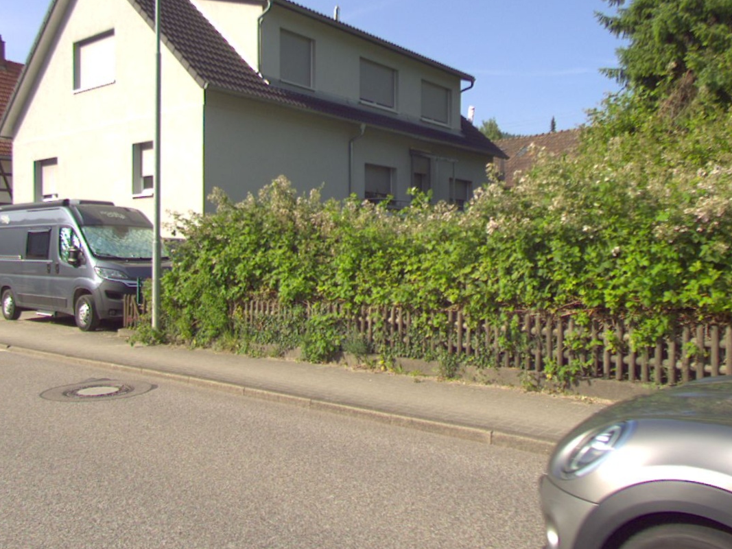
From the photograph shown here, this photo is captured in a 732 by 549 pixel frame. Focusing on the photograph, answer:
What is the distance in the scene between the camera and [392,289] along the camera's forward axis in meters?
8.18

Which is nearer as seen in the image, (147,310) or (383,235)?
(383,235)

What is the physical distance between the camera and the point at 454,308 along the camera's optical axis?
311 inches

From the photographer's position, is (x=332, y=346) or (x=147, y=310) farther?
(x=147, y=310)

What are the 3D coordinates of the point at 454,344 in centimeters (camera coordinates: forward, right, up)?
(755, 96, -75)

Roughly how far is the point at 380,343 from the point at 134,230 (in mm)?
7664

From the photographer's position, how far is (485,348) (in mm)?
7318

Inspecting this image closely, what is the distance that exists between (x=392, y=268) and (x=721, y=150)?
6.98 meters

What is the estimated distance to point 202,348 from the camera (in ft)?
33.4

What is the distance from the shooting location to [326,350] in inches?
336

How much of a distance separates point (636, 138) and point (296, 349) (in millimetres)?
8092

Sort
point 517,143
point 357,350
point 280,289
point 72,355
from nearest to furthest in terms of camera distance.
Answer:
point 357,350, point 280,289, point 72,355, point 517,143

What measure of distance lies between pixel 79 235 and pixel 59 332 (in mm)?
1890

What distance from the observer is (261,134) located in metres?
15.9

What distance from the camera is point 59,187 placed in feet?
59.4

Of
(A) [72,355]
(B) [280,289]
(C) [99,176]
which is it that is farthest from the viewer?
(C) [99,176]

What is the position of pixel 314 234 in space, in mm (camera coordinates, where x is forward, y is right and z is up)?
(9530, -727, 546)

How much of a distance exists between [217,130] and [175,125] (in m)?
1.06

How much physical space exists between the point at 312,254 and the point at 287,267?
431mm

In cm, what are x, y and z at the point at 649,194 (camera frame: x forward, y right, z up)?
(674, 273, 76)

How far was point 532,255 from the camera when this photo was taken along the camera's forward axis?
6971mm

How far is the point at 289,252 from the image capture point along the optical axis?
9412 millimetres

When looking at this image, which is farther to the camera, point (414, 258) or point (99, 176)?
point (99, 176)
